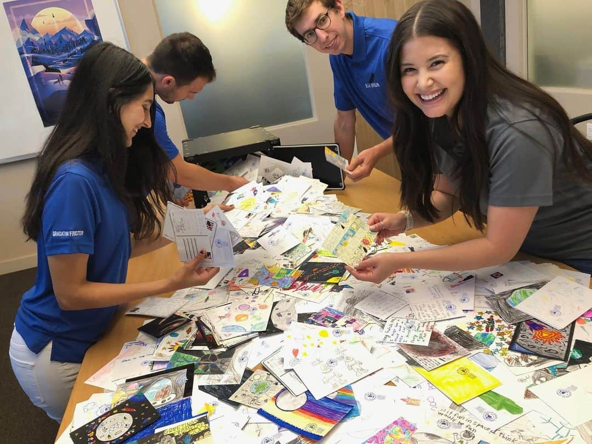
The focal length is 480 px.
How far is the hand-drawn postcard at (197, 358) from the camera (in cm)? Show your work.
Opposite edges: (169, 361), (230, 362)
Physical size: about 15.0 cm
Size in pixels = sqrt((230 - 169)^2 + (362 - 361)^2) = 61 px
Distance from the camera = focal length * physical size / size in pixels = 480 * 15.0 / 61 = 118.0 cm
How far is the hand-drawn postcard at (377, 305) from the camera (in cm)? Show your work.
Opposite edges: (354, 307), (407, 304)
Physical size: about 14.0 cm
Size in pixels = sqrt((407 - 354)^2 + (307 - 304)^2) = 53 px
Distance from the camera = focal length * physical size / size in pixels = 480 * 14.0 / 53 = 126.8 cm
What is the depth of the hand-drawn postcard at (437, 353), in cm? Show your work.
Opposite edges: (398, 345), (468, 353)
Physical size: about 15.6 cm
Size in pixels = sqrt((468 - 398)^2 + (353 - 345)^2) = 70 px
Distance from the camera = focal length * physical size / size in pixels = 480 * 15.6 / 70 = 107.0 cm
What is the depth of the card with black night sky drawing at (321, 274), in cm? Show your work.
Opposite edges: (298, 270), (345, 272)
Physical size: about 14.8 cm
Size in pixels = sqrt((345 - 298)^2 + (272 - 270)^2) = 47 px
Distance from the camera = focal length * physical size / size in pixels = 480 * 14.8 / 47 = 151.1 cm
